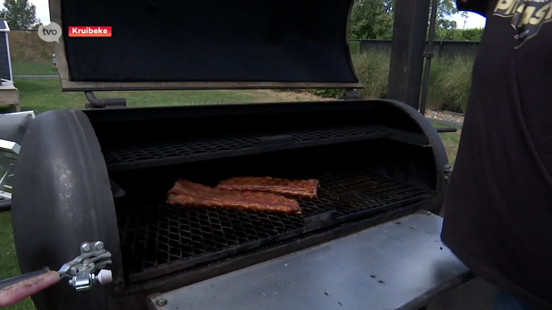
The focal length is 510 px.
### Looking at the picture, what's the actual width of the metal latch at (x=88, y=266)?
0.1m.

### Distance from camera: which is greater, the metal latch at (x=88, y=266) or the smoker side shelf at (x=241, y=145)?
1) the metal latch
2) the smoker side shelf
2)

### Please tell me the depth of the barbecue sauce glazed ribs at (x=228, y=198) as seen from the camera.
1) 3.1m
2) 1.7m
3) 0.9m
2)

